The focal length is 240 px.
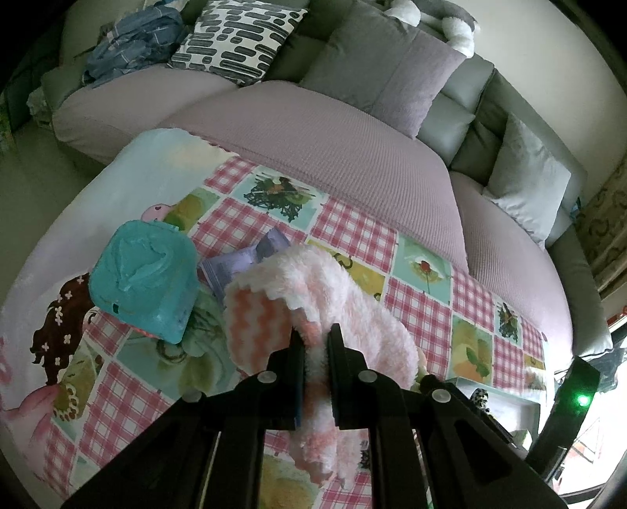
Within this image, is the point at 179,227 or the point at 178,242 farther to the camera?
the point at 179,227

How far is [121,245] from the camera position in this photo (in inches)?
5.61

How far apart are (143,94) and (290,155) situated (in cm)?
65.5

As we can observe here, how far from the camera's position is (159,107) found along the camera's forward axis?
0.47m

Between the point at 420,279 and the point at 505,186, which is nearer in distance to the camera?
the point at 420,279

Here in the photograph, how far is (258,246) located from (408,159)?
0.50 m

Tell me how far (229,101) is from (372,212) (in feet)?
1.67

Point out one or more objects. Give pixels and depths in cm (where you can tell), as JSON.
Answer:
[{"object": "purple packet", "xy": [243, 262]}, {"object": "fluffy pink-and-white cloth", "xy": [345, 298], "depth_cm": 12.8}, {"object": "sofa", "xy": [333, 149], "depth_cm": 46.7}, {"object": "patterned tablecloth", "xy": [353, 231], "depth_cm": 33.6}, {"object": "teal towel roll", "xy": [145, 278], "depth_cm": 14.3}]

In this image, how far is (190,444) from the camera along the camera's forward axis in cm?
4.7

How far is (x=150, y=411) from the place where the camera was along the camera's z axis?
16.0 cm

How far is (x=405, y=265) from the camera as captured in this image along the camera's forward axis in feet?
1.07

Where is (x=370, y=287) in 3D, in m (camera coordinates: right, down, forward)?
(0.074, 0.026, 0.294)

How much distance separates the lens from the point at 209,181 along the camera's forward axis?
0.32 meters

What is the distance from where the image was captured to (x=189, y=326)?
0.22 metres

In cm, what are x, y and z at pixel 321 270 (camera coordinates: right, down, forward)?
(0.6, 0.2, 12.7)

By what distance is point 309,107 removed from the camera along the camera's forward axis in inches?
22.49

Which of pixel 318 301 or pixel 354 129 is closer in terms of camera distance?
pixel 318 301

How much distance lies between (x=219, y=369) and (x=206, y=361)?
15 mm
